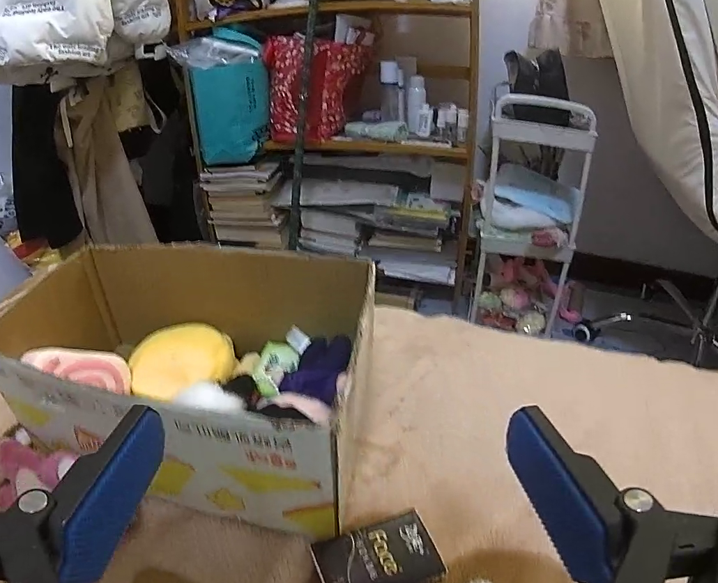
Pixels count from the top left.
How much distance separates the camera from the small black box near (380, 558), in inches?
7.8
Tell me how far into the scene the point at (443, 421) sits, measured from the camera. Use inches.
12.1
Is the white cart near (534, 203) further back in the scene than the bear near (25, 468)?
Yep.
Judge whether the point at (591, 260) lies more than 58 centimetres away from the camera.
Yep.
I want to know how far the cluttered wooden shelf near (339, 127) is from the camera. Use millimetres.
944
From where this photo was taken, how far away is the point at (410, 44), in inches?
39.2
